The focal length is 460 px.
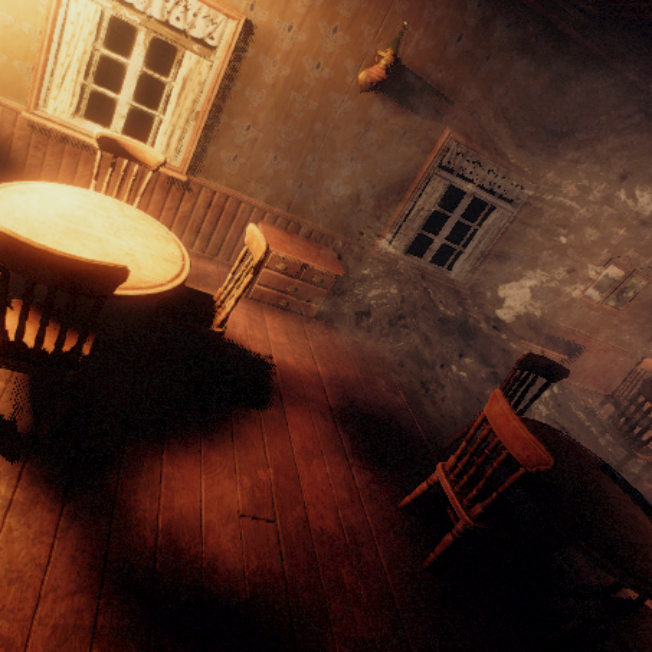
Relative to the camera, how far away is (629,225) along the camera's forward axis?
21.6ft

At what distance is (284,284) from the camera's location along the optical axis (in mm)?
5019

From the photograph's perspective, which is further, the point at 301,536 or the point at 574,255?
the point at 574,255

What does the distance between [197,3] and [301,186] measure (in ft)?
6.62

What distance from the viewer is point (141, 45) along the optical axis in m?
3.92

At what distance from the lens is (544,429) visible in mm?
4063

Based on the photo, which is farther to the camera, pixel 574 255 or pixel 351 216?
pixel 574 255

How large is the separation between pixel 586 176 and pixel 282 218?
384cm

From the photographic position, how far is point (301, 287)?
509cm

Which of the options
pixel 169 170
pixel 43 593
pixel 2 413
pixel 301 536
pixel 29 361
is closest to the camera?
pixel 43 593

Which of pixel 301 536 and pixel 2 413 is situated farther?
pixel 301 536

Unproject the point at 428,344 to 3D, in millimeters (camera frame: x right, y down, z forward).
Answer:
(1364, 230, 6535)

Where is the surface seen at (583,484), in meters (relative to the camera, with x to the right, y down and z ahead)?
(1.82, 1.12, 3.62)

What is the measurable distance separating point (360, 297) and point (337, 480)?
10.1 feet

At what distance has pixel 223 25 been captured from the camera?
3.94m

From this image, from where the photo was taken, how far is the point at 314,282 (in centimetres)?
510

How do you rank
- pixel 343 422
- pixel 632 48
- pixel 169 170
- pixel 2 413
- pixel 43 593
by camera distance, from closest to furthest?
pixel 43 593 → pixel 2 413 → pixel 343 422 → pixel 169 170 → pixel 632 48

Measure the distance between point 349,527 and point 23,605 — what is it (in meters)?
1.93

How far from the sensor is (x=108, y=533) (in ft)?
7.68

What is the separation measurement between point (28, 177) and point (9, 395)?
2778mm

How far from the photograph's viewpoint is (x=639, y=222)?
21.7ft

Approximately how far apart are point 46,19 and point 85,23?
311 millimetres

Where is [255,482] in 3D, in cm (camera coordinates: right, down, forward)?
(-48, 103, 310)
